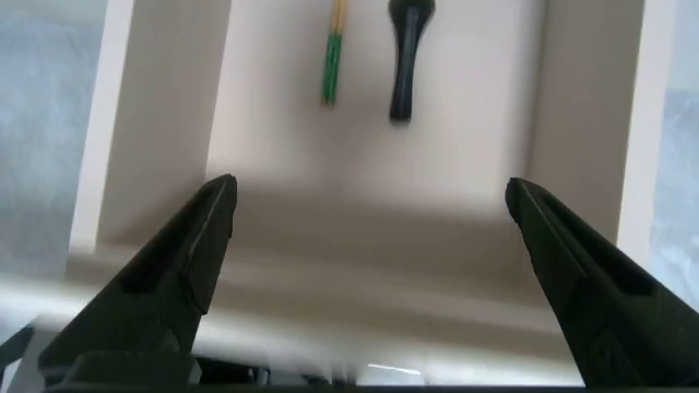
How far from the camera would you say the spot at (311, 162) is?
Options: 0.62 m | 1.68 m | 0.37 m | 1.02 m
0.37 m
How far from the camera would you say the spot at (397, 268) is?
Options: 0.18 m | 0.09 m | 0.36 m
0.36 m
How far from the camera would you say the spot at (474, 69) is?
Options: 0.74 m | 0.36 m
0.36 m
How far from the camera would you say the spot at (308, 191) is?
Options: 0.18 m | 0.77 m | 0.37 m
0.37 m
